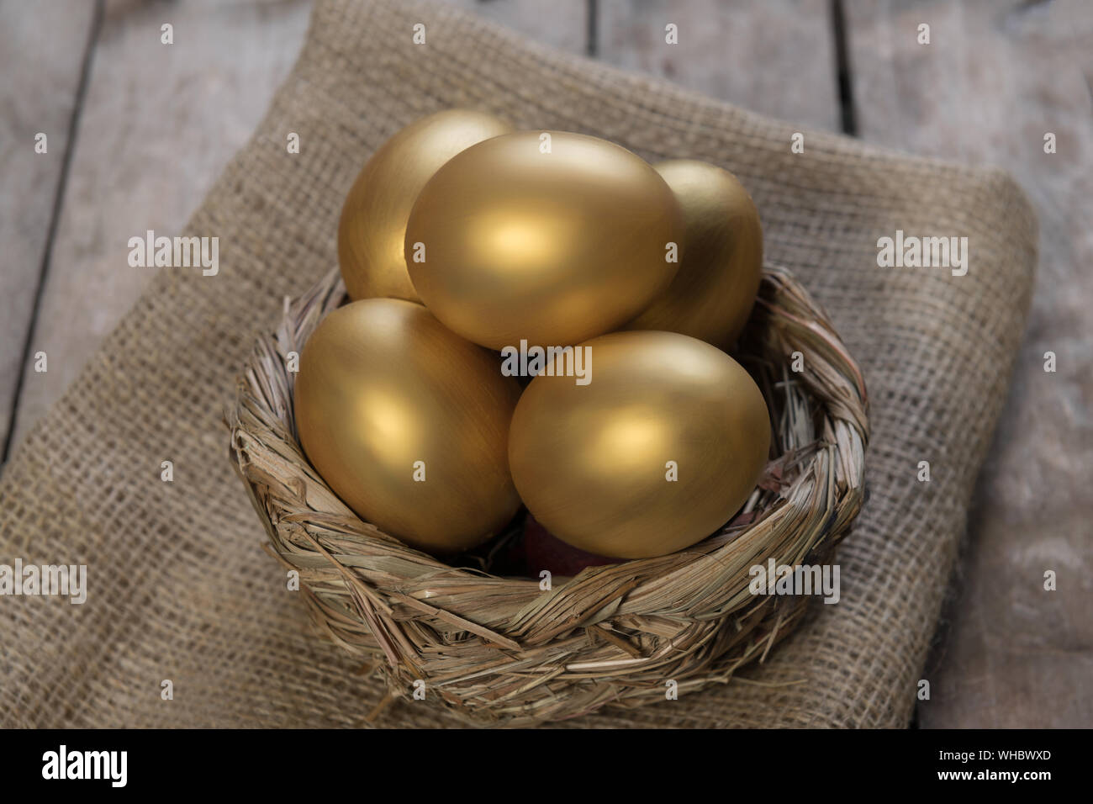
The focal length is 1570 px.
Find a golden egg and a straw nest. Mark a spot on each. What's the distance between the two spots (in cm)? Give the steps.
Golden egg: at (541, 239), depth ≈ 31.5 cm
Straw nest: at (594, 607), depth ≈ 31.7 cm
Gap in the image plane ≈ 7.5 cm
Depth gap = 31.7 - 31.5 = 0.2 cm
Total distance = sqrt(gap in the image plane^2 + depth gap^2) = sqrt(7.5^2 + 0.2^2) = 7.5 cm
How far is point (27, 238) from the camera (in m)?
0.47
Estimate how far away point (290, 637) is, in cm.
38.3
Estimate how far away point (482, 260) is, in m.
0.32
